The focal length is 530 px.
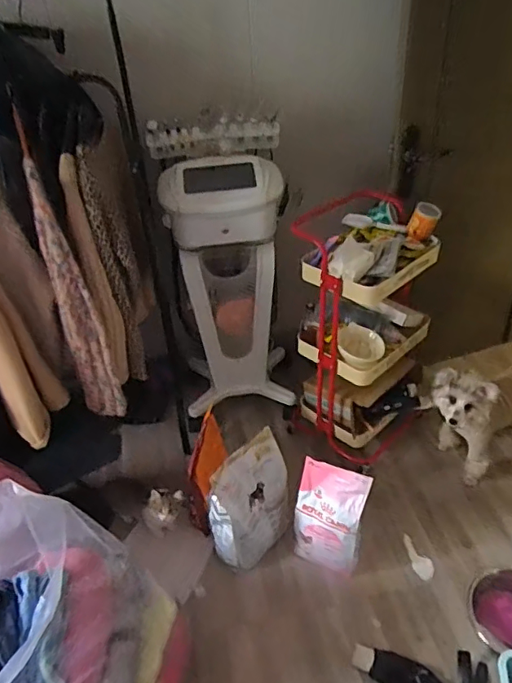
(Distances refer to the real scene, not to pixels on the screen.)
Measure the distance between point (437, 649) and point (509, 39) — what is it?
5.873 ft

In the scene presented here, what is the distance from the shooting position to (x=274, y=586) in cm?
162.2

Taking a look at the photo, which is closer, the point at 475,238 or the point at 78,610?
the point at 78,610

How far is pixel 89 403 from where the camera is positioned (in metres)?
1.618

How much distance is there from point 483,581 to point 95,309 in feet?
4.211

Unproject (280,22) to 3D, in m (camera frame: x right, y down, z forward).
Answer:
(0.079, -1.011, 1.683)

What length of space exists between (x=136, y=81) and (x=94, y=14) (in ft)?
0.684

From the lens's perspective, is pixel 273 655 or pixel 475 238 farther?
pixel 475 238

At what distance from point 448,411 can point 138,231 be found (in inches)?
43.43

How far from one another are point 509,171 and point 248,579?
5.573 feet

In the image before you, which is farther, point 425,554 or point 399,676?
point 425,554

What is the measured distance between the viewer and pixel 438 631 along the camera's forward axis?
139.4 cm

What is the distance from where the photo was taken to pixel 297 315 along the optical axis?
7.314 feet

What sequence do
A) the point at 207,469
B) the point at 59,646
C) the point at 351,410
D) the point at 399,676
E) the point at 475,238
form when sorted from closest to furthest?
the point at 59,646, the point at 399,676, the point at 207,469, the point at 351,410, the point at 475,238

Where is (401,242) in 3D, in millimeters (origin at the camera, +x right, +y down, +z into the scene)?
(450, -306, 1644)

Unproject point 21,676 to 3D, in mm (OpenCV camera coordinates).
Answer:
(-412, 590, 934)

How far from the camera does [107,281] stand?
147.8cm

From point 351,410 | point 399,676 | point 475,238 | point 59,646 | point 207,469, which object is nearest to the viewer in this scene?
point 59,646

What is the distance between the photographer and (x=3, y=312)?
1.530 m

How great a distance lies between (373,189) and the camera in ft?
5.926

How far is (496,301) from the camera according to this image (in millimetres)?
2215

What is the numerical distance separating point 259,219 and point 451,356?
1.105 metres

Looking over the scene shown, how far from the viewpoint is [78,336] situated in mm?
1522
